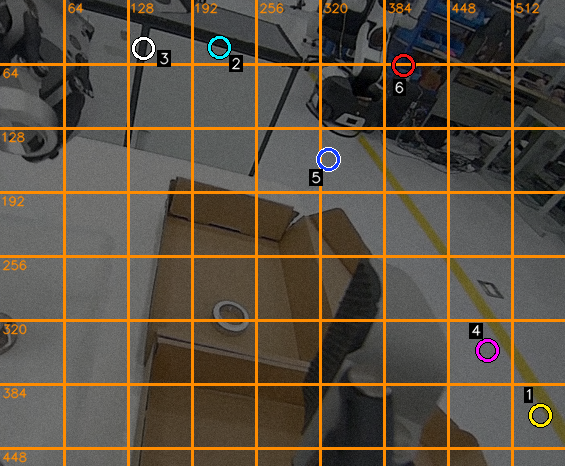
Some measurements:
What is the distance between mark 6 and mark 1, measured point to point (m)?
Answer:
3.88m
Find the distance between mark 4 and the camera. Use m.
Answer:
2.07m
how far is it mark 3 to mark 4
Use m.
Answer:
2.01m
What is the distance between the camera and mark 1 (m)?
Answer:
1.85m
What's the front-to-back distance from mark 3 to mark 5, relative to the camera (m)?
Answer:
2.28m
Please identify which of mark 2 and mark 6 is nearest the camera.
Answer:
mark 2
